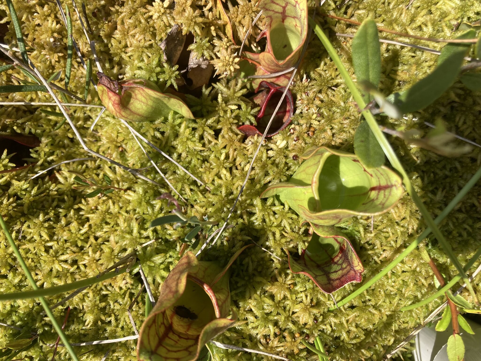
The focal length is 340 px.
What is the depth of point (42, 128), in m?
0.222
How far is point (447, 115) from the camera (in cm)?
20.3
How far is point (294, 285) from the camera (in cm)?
21.1
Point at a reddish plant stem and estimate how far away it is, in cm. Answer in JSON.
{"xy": [449, 301], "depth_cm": 19.8}
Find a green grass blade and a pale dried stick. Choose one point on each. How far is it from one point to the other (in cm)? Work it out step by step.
Green grass blade: at (68, 47), depth ≈ 19.3 cm
Pale dried stick: at (162, 152), depth ≈ 20.4 cm
Offset across the image ≈ 7.7 cm
Depth offset = 20.4 − 19.3 = 1.1 cm
Total distance = √(offset across the image² + depth offset²) = √(7.7² + 1.1²) = 7.8 cm
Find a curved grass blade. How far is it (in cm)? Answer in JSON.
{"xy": [391, 152], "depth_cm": 14.8}
